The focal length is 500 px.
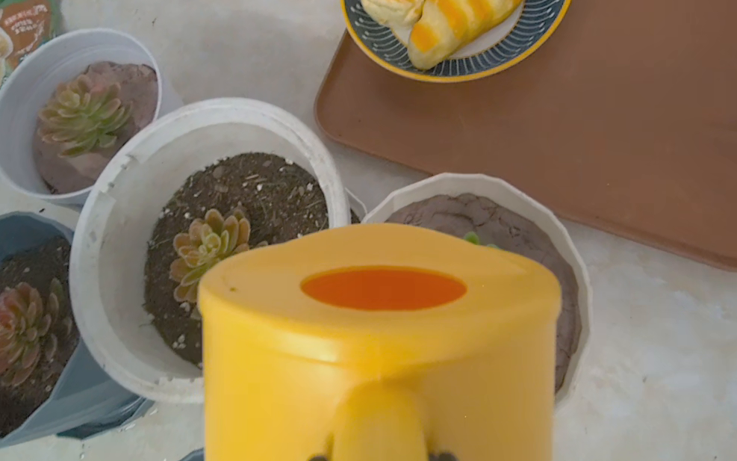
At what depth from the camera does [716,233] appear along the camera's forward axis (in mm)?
367

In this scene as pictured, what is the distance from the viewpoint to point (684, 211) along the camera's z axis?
37.6 centimetres

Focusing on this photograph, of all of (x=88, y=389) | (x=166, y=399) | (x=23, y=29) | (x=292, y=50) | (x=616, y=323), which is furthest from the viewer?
(x=23, y=29)

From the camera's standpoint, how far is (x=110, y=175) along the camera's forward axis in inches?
12.47

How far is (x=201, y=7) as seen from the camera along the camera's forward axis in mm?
525

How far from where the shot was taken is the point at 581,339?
10.23 inches

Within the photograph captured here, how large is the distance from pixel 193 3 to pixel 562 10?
1.244 ft

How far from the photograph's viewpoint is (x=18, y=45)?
545 mm

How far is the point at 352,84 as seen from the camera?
0.456m

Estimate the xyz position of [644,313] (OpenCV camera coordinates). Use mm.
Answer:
(201, 55, 367)

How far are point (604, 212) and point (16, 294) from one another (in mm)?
431

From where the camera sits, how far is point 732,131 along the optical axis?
1.249 ft

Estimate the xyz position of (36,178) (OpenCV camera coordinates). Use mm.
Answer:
(-239, -36, 367)

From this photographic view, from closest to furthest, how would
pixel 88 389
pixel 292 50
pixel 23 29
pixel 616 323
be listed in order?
pixel 88 389 → pixel 616 323 → pixel 292 50 → pixel 23 29

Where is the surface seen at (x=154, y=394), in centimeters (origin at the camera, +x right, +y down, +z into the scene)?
(-11.3, 7.9, 27.8)

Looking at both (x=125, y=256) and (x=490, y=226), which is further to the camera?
(x=125, y=256)

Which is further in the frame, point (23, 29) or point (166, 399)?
point (23, 29)

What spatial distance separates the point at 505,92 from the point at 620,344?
0.206 metres

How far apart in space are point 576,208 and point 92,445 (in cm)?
42.6

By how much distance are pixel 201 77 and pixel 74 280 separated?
263mm

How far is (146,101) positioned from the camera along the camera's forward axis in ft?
1.229

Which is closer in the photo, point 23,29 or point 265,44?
point 265,44

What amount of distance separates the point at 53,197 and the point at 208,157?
0.107 meters
